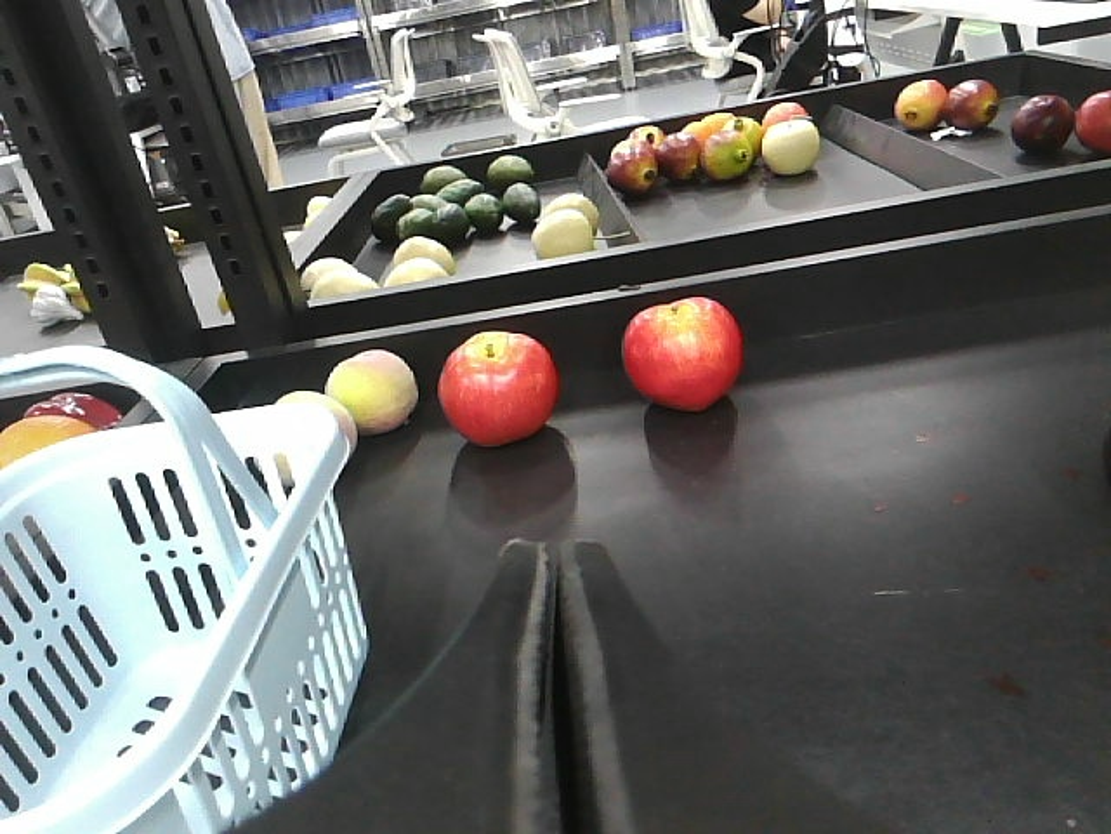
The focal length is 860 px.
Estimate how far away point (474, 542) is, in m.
0.599
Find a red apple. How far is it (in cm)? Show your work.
Pixel: (681, 346)
Edge pixels: (624, 354), (742, 354)
Size in the image = 742 - 624 = 118 px
Physical size: about 9.4 cm
Depth = focal length * physical size / size in the image = 860 * 9.4 / 118 = 68.5 cm
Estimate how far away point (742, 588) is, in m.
0.505
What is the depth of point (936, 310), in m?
0.789
